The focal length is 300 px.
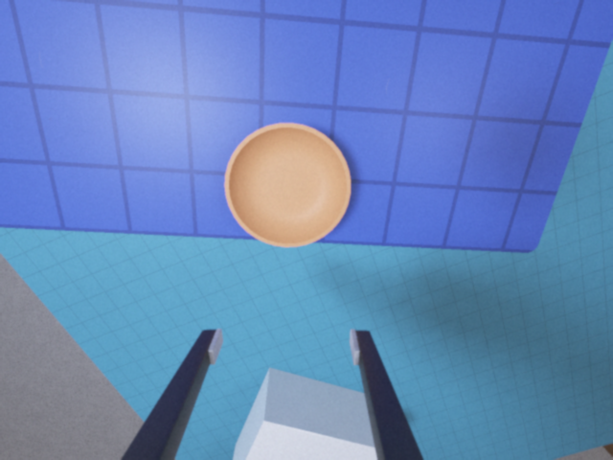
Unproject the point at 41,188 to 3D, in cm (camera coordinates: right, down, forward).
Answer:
(-21.2, -3.3, 24.2)

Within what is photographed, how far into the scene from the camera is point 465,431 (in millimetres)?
357

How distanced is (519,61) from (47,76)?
341mm

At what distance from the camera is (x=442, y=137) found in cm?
23.8

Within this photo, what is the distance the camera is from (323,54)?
215mm

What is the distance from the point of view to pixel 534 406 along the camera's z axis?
346 millimetres

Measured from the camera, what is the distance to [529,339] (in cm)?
31.2

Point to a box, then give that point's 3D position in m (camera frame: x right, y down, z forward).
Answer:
(306, 422), at (0.000, 0.173, 0.272)

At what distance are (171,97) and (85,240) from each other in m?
0.144

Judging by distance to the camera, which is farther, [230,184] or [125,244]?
[125,244]

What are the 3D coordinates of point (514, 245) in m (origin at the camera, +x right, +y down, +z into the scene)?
(0.189, 0.014, 0.273)

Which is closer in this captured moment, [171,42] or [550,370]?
[171,42]

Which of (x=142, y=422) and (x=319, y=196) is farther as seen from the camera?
(x=142, y=422)

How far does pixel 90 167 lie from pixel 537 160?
1.179 ft

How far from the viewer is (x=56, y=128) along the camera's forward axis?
0.745 ft

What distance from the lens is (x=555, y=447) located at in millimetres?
372

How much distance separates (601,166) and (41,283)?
1.622 feet

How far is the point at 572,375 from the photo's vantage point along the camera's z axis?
0.331 m

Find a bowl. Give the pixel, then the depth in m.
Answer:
(287, 185), 0.243 m
